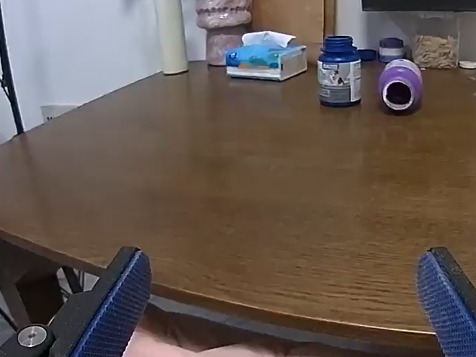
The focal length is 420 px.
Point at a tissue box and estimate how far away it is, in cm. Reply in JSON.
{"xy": [265, 55], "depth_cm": 76.6}
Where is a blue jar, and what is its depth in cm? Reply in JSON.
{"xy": [337, 64], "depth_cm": 57.0}
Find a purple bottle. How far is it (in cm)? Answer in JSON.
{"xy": [401, 79], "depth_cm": 52.7}
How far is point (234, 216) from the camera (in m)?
0.341
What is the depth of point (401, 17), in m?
0.884
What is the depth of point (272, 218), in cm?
33.4
